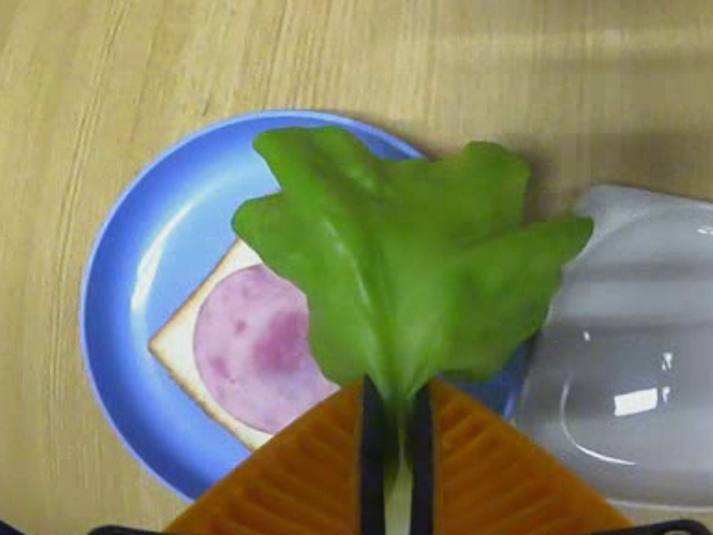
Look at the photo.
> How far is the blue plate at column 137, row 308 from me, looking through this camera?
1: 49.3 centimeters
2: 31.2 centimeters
2
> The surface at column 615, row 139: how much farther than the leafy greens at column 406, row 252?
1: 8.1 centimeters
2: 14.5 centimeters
1
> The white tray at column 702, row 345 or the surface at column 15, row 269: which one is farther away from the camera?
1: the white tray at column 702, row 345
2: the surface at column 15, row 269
2
